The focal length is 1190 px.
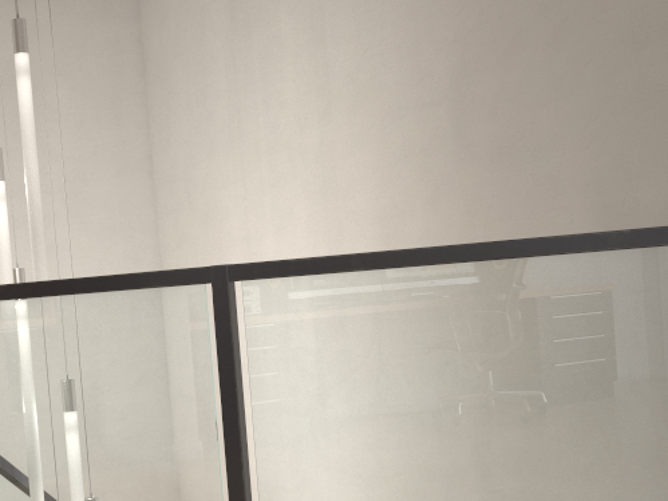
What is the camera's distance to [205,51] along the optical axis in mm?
6293

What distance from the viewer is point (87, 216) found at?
6.84m

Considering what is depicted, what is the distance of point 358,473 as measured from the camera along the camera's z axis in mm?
3336

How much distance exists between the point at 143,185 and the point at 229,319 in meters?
3.75

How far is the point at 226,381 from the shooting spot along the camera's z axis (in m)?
3.41

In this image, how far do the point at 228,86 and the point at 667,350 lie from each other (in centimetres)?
343

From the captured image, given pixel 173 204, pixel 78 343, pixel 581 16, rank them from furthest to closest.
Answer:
pixel 173 204, pixel 581 16, pixel 78 343

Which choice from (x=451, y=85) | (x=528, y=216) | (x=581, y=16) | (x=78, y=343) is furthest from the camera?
(x=451, y=85)

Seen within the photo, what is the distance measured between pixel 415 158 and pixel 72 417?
70.2 inches

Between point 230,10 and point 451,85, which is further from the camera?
point 230,10

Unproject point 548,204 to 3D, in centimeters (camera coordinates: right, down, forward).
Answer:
(69, -15, 403)

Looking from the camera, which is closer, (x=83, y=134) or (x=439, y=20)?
(x=439, y=20)

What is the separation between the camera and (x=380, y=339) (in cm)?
332

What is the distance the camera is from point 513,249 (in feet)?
10.5

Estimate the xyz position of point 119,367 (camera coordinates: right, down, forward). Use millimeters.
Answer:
(-645, 352, 3528)

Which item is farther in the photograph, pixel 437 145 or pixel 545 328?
pixel 437 145

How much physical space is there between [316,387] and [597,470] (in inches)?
30.9

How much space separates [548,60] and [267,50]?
6.53 feet

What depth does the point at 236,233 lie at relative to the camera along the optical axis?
6.10 m

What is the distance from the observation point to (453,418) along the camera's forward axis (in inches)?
129

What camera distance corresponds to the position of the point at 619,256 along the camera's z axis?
10.4 feet

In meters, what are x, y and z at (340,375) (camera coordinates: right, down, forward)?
(0.02, 0.35, 3.35)

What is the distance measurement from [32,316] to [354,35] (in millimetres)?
2042
